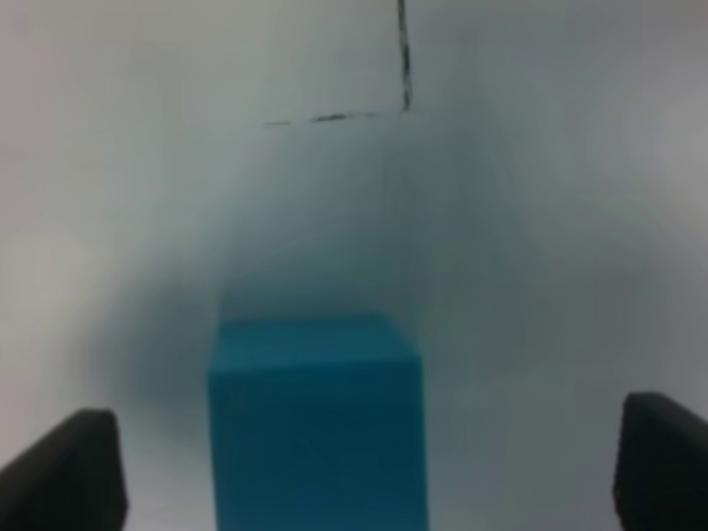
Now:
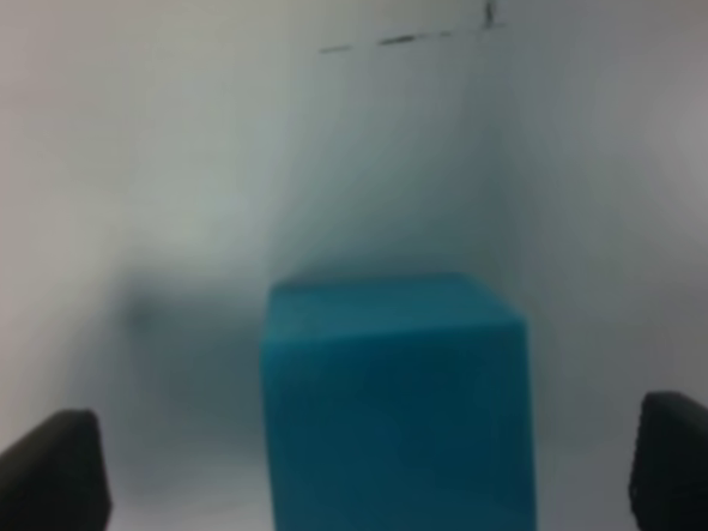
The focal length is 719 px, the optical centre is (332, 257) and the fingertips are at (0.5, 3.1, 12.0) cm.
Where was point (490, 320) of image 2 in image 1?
[393, 356]
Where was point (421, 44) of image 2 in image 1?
[349, 123]
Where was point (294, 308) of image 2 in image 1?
[237, 341]
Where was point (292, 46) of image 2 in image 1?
[242, 120]
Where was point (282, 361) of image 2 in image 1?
[225, 386]
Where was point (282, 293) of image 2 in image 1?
[227, 327]
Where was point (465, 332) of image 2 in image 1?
[377, 366]
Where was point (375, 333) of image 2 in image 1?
[304, 366]
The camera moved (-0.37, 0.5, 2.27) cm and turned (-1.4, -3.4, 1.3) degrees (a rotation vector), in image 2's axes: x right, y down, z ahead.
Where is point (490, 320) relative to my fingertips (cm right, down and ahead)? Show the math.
Match in image 1: (393, 356)
Lens distortion: small
Without the rotation = (393, 356) rotated by (1.4, 3.4, -1.3) degrees = (438, 337)
Parallax in x = 438 - 490 = -52 px
Pixels from centre = 438 - 332 = 106 px
Depth = (focal length × move right - pixels from centre × move ahead) / parallax = (719 × (-0.37) - 106 × 2.27) / (-52) = (-266.03 - 240.62) / (-52) = -506.65 / (-52) = 9.7 cm
Right of the camera = (x - centre x) × depth / focal length = (490 - 332) × 9.7 / 719 = 2.1 cm
Down from the camera = (y - centre y) × depth / focal length = (320 - 257) × 9.7 / 719 = 0.8 cm
Offset = (right, down, depth) - fingertips = (2.1, 0.8, 9.7) - (0.5, 3.1, 12.0) = (1.6, -2.3, -2.3) cm
Would the fingertips close on that exact spot? no
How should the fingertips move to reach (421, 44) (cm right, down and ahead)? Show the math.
Match in image 1: (349, 123)
Lens distortion: small
Without the rotation = (349, 123) rotated by (1.4, 3.4, -1.3) degrees = (389, 103)
Parallax in y = 103 - 44 = 59 px
Pixels from centre = 103 - 257 = -154 px
Depth = (focal length × move down - pixels from centre × move ahead) / parallax = (719 × 0.5 - (-154) × 2.27) / 59 = (359.5 - (-349.58)) / 59 = 709.08 / 59 = 12.0 cm
Right of the camera = (x - centre x) × depth / focal length = (421 - 332) × 12.0 / 719 = 1.5 cm
Down from the camera = (y - centre y) × depth / focal length = (44 - 257) × 12.0 / 719 = -3.6 cm
Offset = (right, down, depth) - fingertips = (1.5, -3.6, 12.0) - (0.5, 3.1, 12.0) = (1.0, -6.7, 0.0) cm
Would the fingertips close on that exact spot? no
